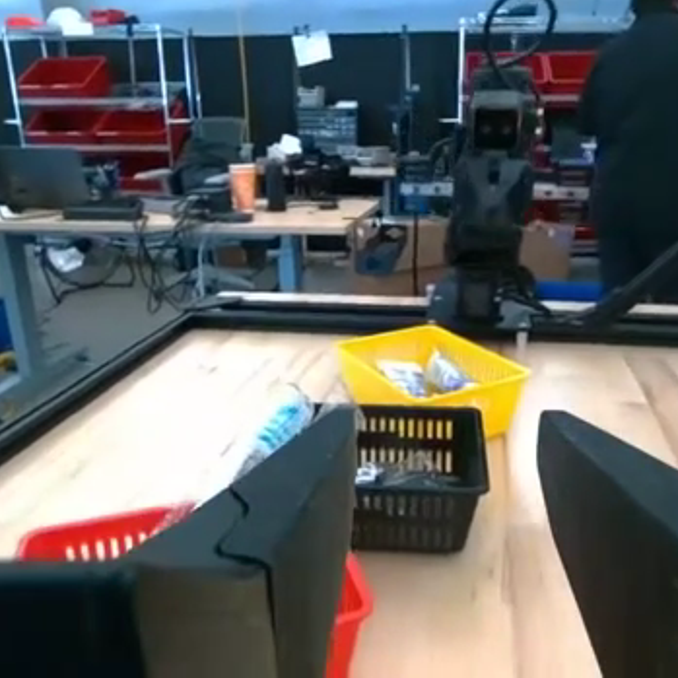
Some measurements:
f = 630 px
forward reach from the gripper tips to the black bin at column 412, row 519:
21 centimetres
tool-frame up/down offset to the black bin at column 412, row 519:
down: 17 centimetres
